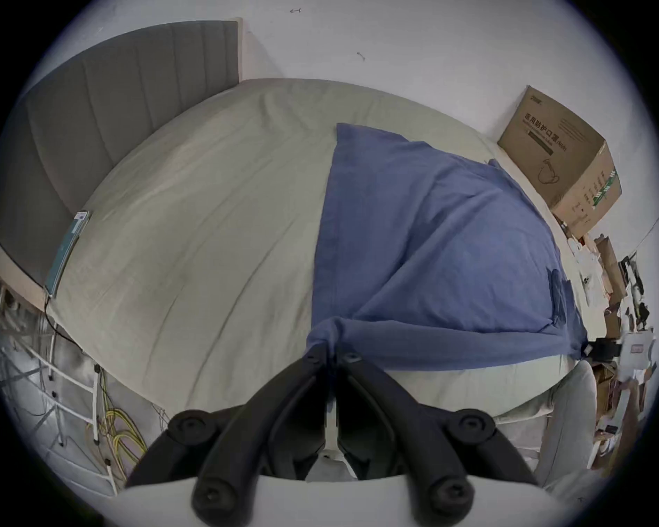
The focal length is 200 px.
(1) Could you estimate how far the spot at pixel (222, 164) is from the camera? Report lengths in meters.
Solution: about 0.243 meters
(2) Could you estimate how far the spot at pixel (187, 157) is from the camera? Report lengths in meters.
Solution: about 0.248 meters
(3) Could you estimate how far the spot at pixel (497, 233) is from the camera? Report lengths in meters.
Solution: about 0.234 meters
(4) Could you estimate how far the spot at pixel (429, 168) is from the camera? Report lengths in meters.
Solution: about 0.291 meters
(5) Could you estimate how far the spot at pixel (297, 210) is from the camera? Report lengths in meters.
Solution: about 0.212 meters
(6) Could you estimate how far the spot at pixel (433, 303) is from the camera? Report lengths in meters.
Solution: about 0.174 meters
